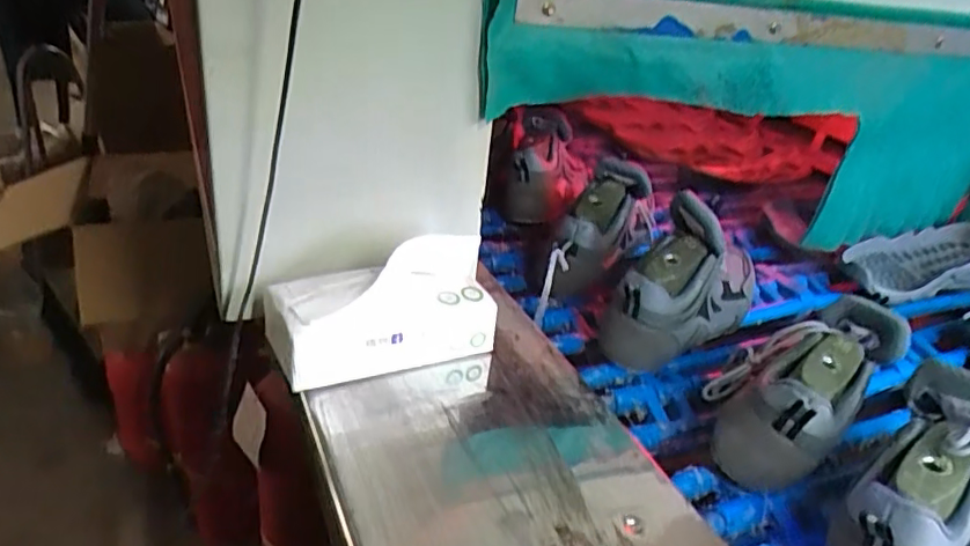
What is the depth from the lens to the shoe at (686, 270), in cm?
69.7
